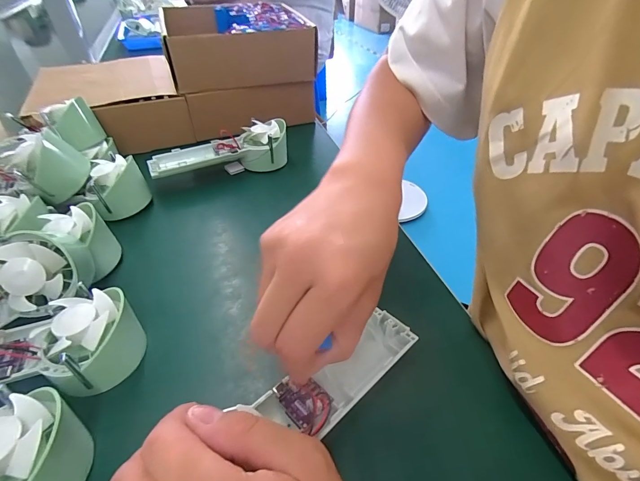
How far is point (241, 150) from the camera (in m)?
0.43
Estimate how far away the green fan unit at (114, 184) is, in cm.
38.6
